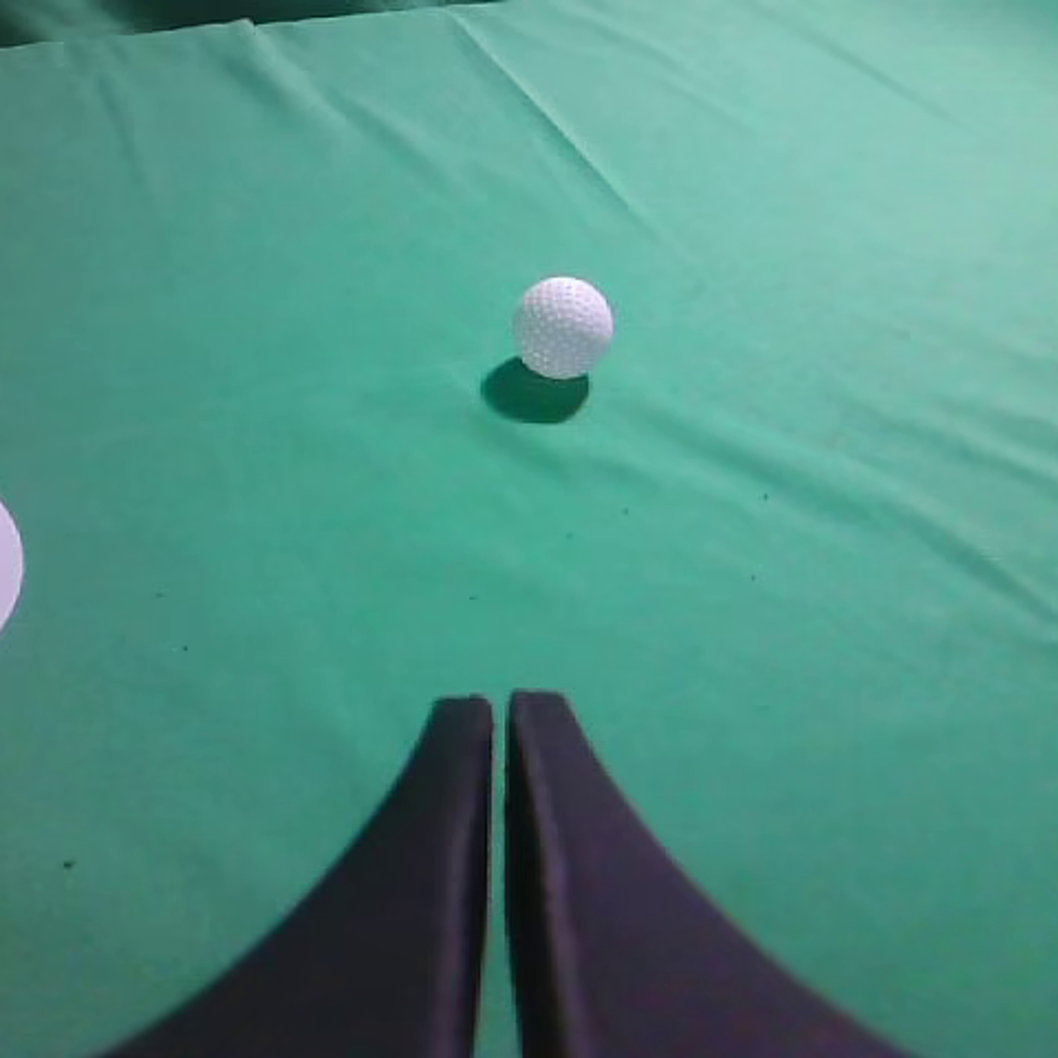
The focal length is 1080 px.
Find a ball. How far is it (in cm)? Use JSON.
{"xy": [563, 325], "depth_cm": 41.2}
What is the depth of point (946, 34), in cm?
73.0
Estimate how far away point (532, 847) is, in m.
0.089
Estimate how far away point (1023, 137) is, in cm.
62.1
